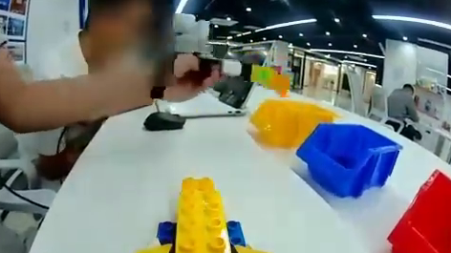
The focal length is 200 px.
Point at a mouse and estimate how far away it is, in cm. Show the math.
Position in the image: (158, 121)
Edge pixels: (145, 121), (184, 121)
Apparent size = 184 - 145 = 39 px
Physical size ≈ 9.3 cm
Distance from the camera = focal length * physical size / apparent size = 200 * 9.3 / 39 = 47.7 cm
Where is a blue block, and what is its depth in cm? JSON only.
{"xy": [234, 229], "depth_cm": 13.2}
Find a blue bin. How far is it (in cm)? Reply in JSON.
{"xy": [349, 159], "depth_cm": 31.6}
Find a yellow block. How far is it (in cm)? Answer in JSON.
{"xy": [203, 250], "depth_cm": 9.9}
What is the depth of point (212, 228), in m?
0.111
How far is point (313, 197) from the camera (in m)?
0.240
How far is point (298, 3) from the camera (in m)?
2.988
